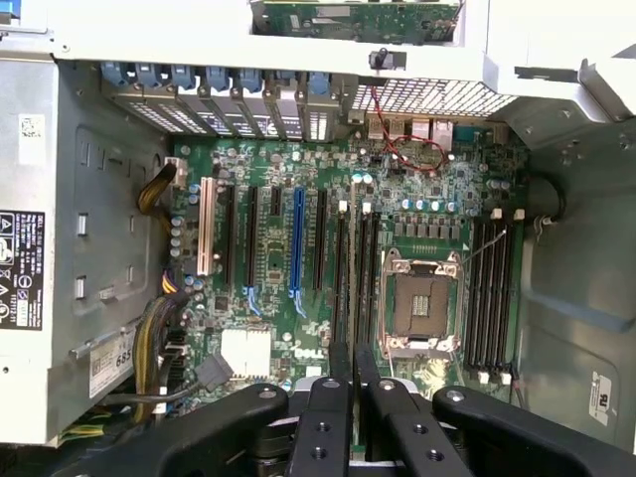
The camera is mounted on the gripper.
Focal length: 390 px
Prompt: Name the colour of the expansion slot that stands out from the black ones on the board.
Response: Blue

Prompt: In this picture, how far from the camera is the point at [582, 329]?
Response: Its depth is about 279 mm.

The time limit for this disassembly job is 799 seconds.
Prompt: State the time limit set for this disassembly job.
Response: The time limit is 799 seconds.

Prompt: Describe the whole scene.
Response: An open metal computer case is seen from above, with a green motherboard holding expansion slots, memory slots and a processor socket. Bundled cables run along the left side next to a metal box with labels. A black gripper enters from the bottom edge of the view.

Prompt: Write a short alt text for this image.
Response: A black robotic gripper reaches over the exposed motherboard of an open desktop computer case.

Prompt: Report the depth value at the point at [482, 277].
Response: The camera is 355 mm from the point at [482, 277].

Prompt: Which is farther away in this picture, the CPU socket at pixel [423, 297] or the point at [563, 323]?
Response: The CPU socket at pixel [423, 297] sits farther back.

